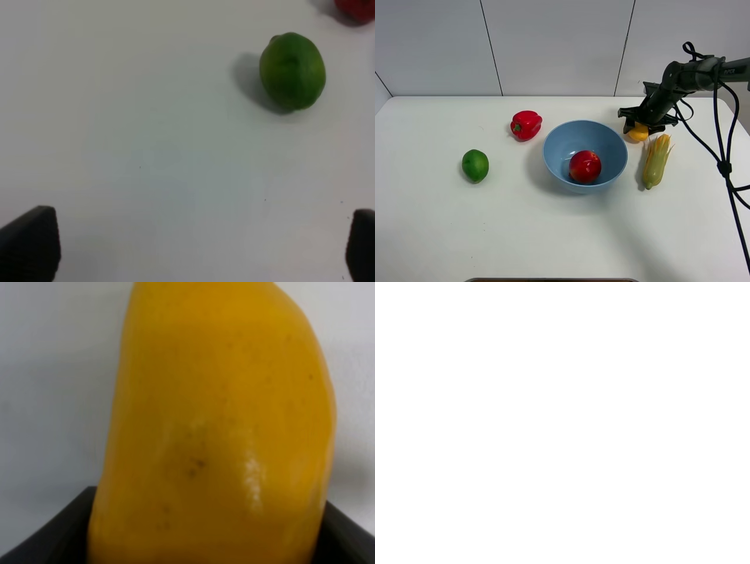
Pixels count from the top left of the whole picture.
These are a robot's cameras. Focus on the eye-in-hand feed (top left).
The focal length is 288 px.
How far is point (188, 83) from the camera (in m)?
0.386
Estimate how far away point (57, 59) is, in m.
0.394
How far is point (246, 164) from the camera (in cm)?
34.4
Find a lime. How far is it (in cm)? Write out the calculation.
Pixel: (292, 70)
Opposite edges: (283, 34), (302, 109)
Size in the image = sqrt((302 - 283)^2 + (109 - 34)^2) = 77 px
Actual size: about 8.5 cm
Depth = focal length * actual size / size in the image = 288 * 8.5 / 77 = 31.8 cm
